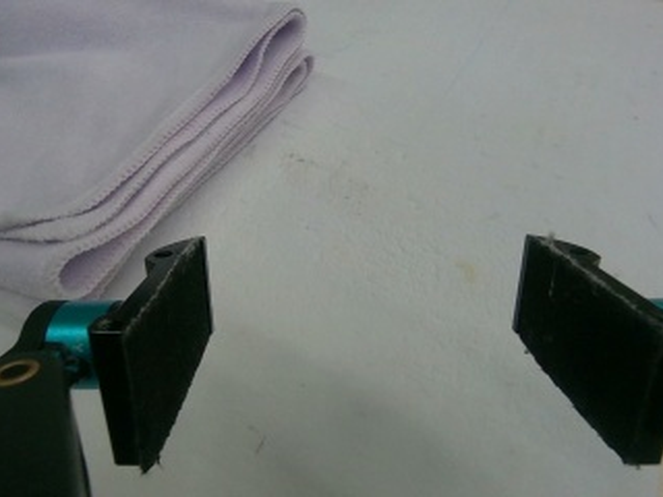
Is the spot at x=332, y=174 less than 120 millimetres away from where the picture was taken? nope
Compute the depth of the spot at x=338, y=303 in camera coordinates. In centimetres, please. 16.7 centimetres.
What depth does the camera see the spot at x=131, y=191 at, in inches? It's 6.4 inches away.
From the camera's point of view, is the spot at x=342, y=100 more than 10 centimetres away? yep
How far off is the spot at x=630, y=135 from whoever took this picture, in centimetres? Roughly 23.6 centimetres from the viewpoint.
